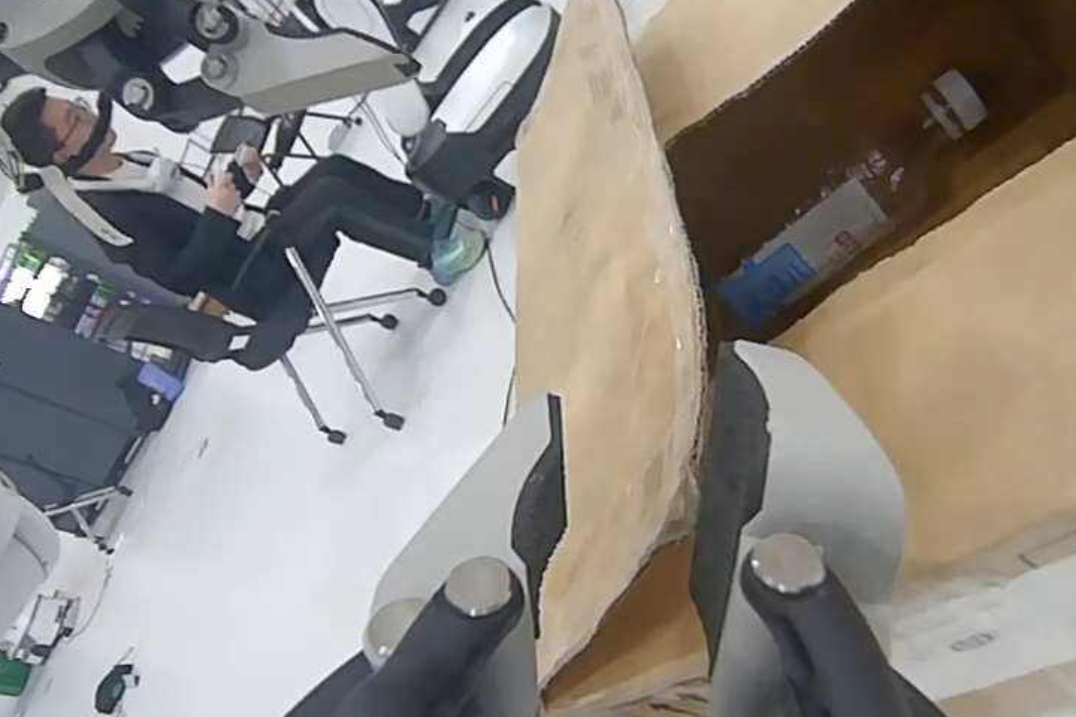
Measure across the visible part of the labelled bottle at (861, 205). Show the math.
Actual size ≈ 15.8 cm
Edge pixels: (737, 316), (981, 100)
Size in the image = √((981 − 737)² + (316 − 100)²) = 326 px
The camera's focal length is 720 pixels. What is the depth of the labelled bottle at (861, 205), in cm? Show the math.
Depth = focal length × actual size ÷ size in the image = 720 × 15.8 ÷ 326 = 34.9 cm
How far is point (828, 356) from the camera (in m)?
0.198
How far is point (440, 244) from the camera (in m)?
2.434
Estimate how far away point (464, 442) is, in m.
1.960
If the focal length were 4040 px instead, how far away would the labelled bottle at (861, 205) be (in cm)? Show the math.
Depth = focal length × actual size ÷ size in the image = 4040 × 15.8 ÷ 326 = 195.8 cm
